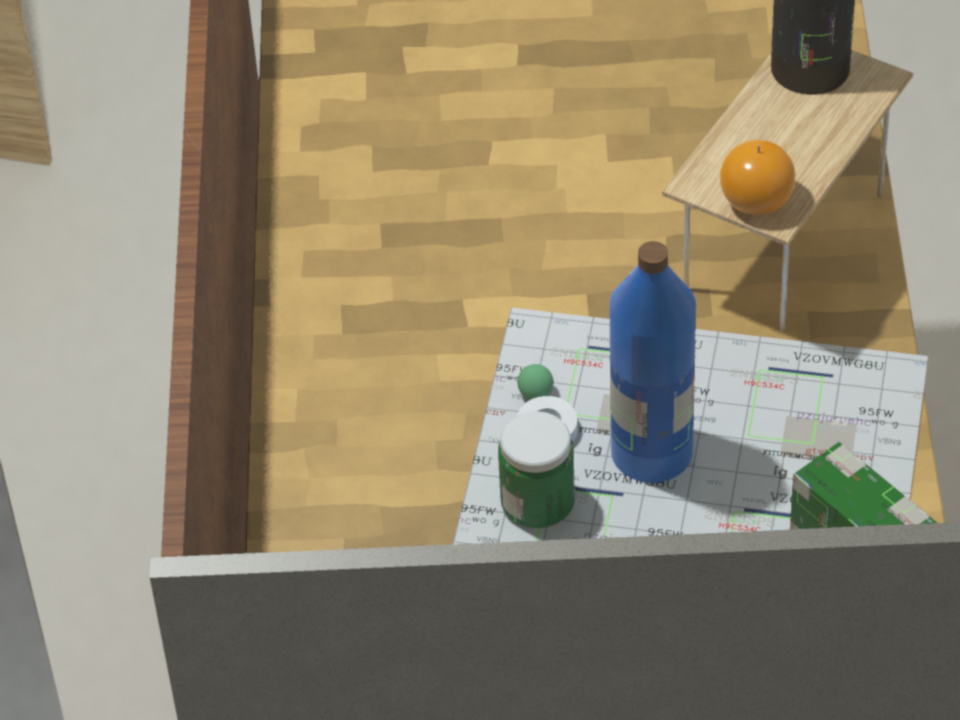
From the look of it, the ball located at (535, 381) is 10.9 feet from the camera.
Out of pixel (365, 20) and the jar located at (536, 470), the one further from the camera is pixel (365, 20).
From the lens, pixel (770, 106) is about 11.1 feet away.
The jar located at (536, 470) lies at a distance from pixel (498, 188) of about 1.7 feet.
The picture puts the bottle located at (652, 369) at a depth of 10.3 feet.
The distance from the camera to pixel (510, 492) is 10.5 feet.
